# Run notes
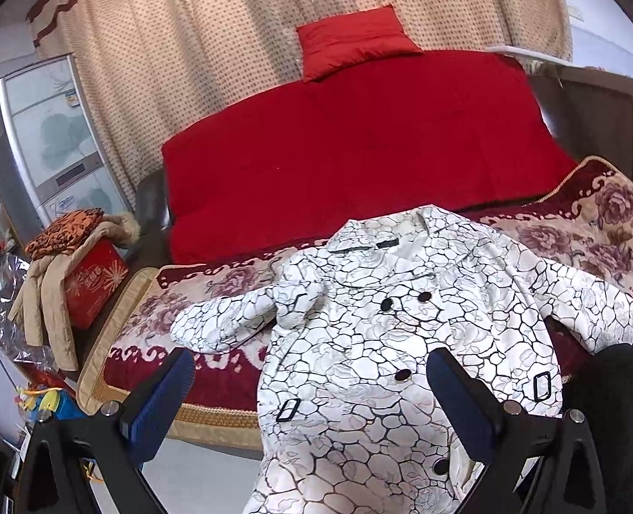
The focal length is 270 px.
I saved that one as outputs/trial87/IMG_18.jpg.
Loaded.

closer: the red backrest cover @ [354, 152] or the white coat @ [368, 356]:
white coat
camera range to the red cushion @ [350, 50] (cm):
71.9
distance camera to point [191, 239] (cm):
89.3
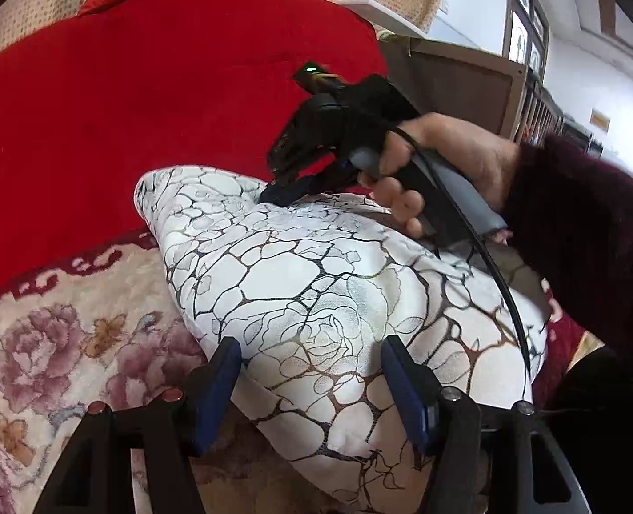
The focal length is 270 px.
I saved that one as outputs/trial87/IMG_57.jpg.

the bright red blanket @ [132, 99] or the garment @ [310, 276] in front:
garment
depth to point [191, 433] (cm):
5.7
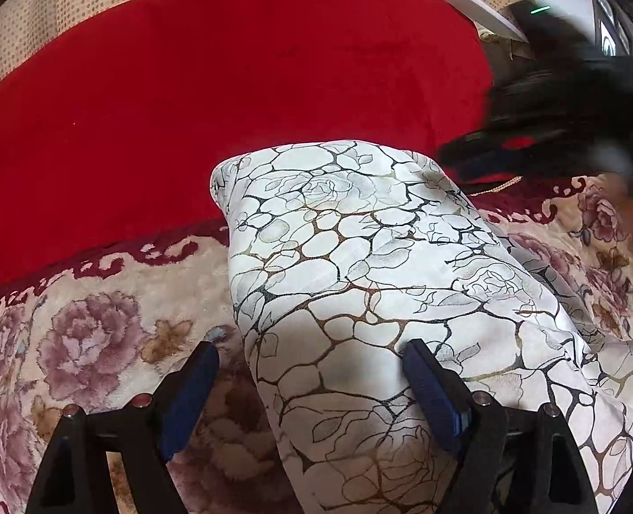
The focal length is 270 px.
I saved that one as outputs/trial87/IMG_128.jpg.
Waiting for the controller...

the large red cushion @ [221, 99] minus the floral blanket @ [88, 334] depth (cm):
16.7
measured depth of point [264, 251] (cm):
16.8
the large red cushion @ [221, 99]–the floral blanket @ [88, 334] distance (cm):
37.6
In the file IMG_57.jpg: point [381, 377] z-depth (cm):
10.5
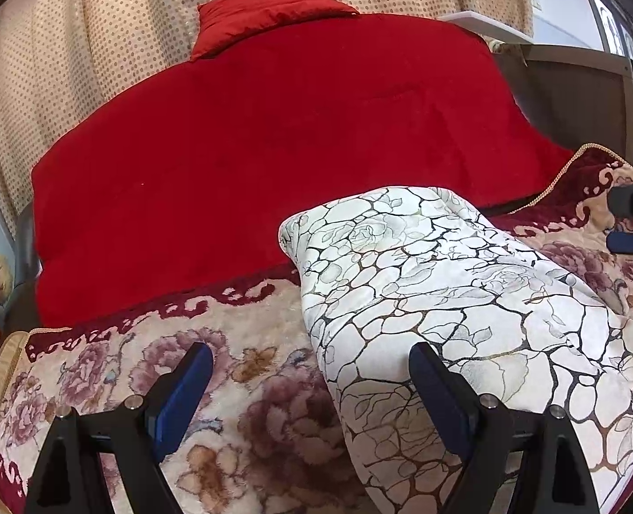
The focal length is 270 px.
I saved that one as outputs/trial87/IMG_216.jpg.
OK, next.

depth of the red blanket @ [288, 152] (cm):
47.3
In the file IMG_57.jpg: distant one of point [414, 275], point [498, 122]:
point [498, 122]
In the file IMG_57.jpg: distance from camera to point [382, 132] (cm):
16.8
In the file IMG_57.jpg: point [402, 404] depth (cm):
7.9
